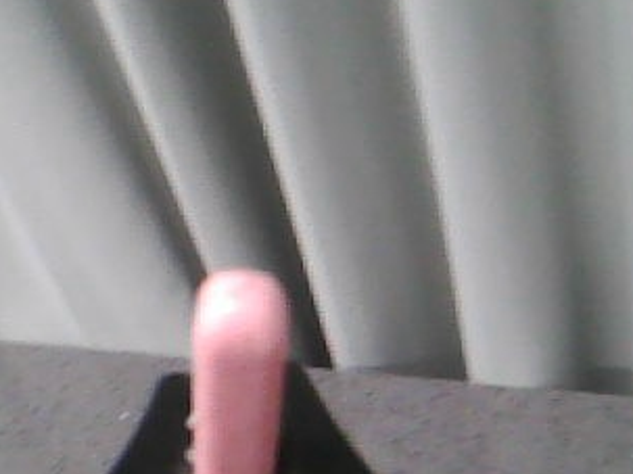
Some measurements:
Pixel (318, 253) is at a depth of 60 cm.
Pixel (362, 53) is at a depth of 53 cm.
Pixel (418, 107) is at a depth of 54 cm.
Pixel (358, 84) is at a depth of 54 cm.
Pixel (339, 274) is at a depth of 61 cm.
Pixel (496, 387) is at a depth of 60 cm.
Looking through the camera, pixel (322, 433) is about 10 cm away.
